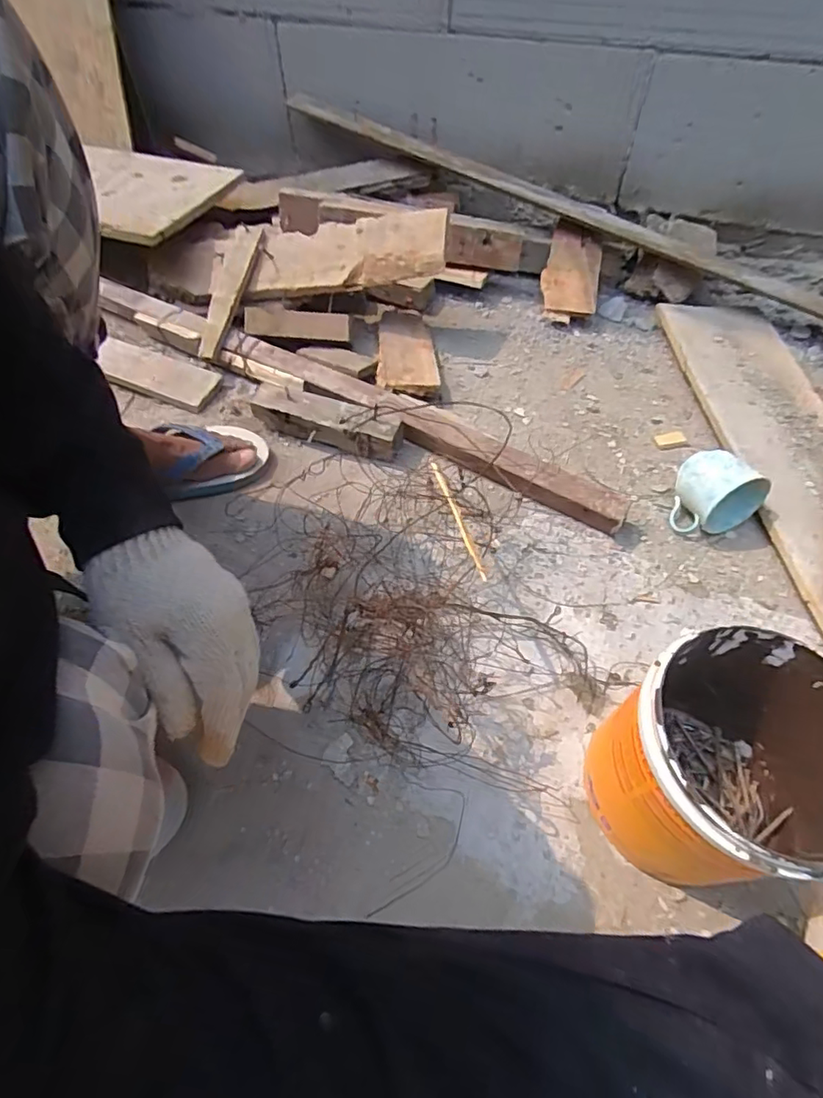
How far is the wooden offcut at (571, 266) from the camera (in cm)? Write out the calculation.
Edges: (577, 227), (565, 321)
Physical size ~ 15.5 cm
Size in pixels = sqrt((577 - 565)**2 + (321 - 227)**2) = 95 px
Focal length ~ 550 px
Distance = focal length * physical size / size in pixels = 550 * 15.5 / 95 = 89.7 cm
